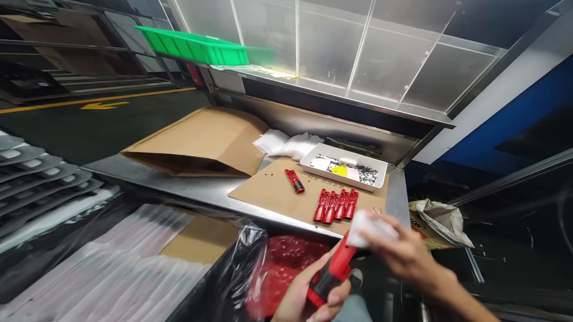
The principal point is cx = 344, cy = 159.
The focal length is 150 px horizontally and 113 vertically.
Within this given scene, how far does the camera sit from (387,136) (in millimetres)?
891

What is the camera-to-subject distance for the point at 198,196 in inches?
20.41

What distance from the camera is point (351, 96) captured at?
56.9 centimetres

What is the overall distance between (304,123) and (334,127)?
165 mm

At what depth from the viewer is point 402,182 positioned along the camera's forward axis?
75.6cm

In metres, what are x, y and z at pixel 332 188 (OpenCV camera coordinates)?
(-0.051, 0.161, 0.620)

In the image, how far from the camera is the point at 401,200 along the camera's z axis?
670 millimetres

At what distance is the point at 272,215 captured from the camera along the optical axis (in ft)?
1.656

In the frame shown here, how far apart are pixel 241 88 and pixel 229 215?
0.730m

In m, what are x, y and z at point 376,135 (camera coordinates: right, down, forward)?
(0.185, -0.188, 0.859)

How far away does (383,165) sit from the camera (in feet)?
2.546

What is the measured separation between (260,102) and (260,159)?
397 millimetres

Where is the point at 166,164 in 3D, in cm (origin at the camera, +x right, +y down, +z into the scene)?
(-65.9, 2.4, 53.9)

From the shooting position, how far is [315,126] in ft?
2.620

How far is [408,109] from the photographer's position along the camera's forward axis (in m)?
0.649

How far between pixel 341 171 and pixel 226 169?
46.9cm

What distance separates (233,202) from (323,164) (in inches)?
15.16
